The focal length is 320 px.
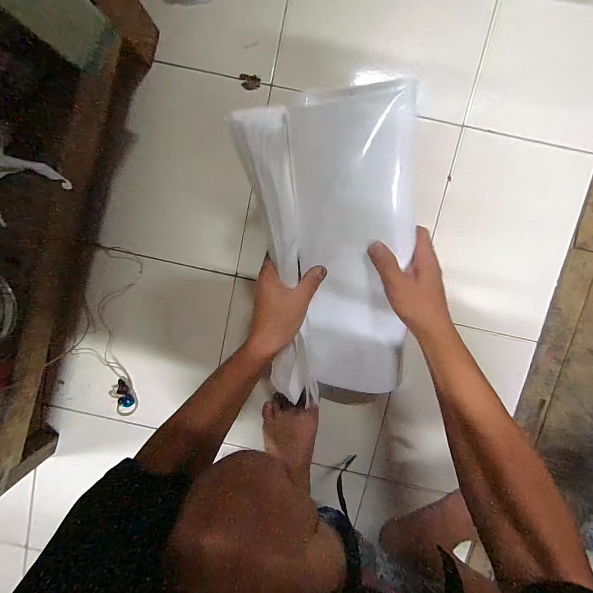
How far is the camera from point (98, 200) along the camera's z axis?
19.59 inches

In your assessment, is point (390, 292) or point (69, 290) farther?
point (69, 290)

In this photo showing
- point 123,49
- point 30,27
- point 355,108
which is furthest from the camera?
point 123,49

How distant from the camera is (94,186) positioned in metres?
0.486

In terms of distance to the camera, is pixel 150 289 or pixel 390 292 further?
pixel 150 289

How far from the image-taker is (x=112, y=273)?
0.522 meters

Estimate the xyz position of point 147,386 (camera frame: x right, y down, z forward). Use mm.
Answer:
(-260, 157, 551)

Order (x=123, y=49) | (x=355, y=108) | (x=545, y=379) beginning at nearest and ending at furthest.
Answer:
(x=355, y=108) → (x=123, y=49) → (x=545, y=379)

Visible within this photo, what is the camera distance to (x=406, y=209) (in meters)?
0.348

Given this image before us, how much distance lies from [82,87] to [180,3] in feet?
0.659

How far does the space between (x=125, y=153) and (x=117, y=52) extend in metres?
0.134

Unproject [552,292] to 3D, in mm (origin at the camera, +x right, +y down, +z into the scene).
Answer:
(400, -6, 496)

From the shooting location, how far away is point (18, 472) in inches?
19.01

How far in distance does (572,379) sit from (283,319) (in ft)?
1.632

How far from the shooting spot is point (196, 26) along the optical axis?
19.98 inches

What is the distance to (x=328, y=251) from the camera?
1.228ft

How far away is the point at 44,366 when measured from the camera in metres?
0.466

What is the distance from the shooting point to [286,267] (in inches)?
13.64

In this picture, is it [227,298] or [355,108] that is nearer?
[355,108]

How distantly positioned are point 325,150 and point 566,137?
16.13 inches

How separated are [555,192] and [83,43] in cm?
69.2

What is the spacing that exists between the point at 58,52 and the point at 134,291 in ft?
1.068

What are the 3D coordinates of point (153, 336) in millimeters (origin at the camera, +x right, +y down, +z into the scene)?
(-248, 69, 551)
